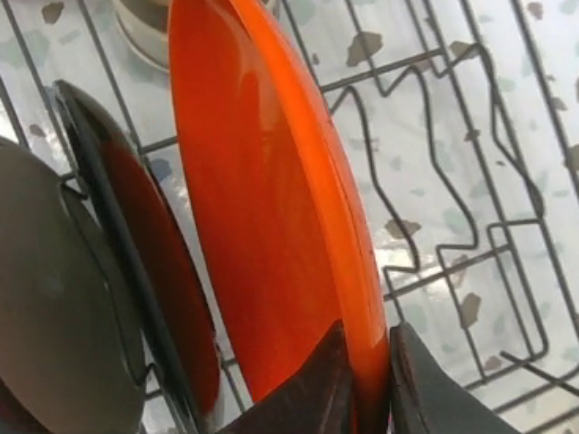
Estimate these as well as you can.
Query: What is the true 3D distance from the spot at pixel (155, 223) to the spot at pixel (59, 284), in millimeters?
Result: 67 millimeters
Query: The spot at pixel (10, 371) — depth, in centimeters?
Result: 19.2 centimeters
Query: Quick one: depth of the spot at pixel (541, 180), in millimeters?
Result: 348 millimeters
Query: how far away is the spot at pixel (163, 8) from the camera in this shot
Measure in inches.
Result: 9.4 inches
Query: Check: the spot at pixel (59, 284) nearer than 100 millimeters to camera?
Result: no
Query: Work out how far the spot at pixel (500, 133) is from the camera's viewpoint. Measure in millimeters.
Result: 347 millimeters
